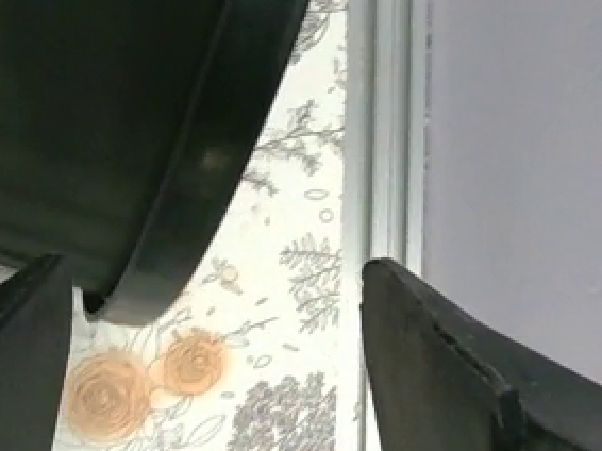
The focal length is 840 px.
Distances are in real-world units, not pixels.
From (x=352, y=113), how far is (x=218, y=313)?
0.395ft

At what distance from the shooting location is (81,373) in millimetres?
357

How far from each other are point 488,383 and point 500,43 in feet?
1.193

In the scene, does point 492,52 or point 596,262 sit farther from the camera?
point 492,52

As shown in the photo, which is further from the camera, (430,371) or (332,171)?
(332,171)

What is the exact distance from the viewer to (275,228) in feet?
1.285

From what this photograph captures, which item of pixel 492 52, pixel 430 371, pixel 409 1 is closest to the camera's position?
pixel 430 371

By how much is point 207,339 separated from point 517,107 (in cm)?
19.0

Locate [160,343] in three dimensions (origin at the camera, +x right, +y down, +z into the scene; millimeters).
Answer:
(-63, 52, 370)

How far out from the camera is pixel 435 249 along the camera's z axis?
0.478 metres

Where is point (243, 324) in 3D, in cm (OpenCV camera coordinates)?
(-2.7, 4.5, 38.7)

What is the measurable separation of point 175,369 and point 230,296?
4.1 centimetres

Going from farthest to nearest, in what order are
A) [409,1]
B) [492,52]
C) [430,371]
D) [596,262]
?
[409,1] > [492,52] > [596,262] > [430,371]

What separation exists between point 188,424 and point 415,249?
0.170m

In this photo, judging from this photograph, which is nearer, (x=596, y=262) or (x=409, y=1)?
(x=596, y=262)

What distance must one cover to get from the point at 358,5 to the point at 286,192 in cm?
10.2

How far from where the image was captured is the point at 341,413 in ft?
1.358

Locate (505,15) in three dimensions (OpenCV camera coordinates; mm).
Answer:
(102, -106, 426)

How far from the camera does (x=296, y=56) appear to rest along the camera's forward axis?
0.392m

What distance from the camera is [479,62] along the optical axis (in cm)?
44.5

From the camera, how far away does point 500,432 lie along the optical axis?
0.264 feet

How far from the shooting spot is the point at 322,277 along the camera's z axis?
40.2 centimetres

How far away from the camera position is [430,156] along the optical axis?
1.586 feet
